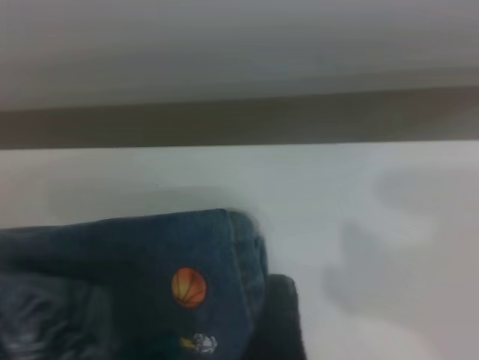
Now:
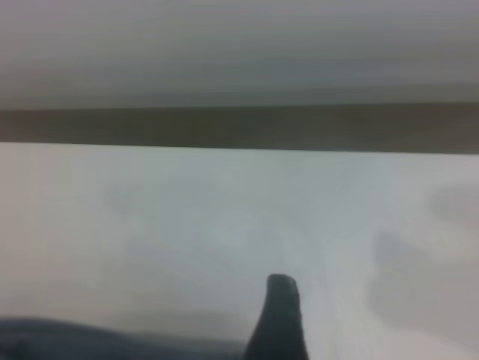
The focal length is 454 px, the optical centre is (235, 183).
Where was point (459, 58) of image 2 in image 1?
[367, 47]
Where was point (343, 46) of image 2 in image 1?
[256, 38]
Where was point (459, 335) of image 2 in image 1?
[379, 315]
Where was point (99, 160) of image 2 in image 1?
[12, 163]
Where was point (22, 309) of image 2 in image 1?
out of view
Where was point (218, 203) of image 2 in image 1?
[141, 202]
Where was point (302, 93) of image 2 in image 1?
[222, 86]
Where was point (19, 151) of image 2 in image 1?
out of view
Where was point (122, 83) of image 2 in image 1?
[33, 81]
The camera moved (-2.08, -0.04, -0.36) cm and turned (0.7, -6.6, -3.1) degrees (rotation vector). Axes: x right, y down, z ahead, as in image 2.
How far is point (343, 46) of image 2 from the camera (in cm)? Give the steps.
Match in image 1: (256, 38)
Lens distortion: small
Corrected for the turn = (256, 38) rotated by (-0.7, 6.6, 3.1) degrees = (317, 45)
Shift in x = 317 - 343 = -26 px
Pixels from centre = 317 - 235 = 82 px
Depth = (focal length × move right - pixels from centre × move ahead) / shift = (454 × (-2.08) - 82 × (-0.36)) / (-26) = (-944.32 - (-29.52)) / (-26) = -914.8 / (-26) = 35.2 cm
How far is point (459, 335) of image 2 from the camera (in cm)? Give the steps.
Match in image 1: (379, 315)
Lens distortion: small
Corrected for the turn = (379, 315) rotated by (-0.7, 6.6, 3.1) degrees = (432, 336)
Shift in x = 432 - 459 = -27 px
Pixels from centre = 432 - 235 = 197 px
Depth = (focal length × move right - pixels from centre × move ahead) / shift = (454 × (-2.08) - 197 × (-0.36)) / (-27) = (-944.32 - (-70.92)) / (-27) = -873.4 / (-27) = 32.3 cm
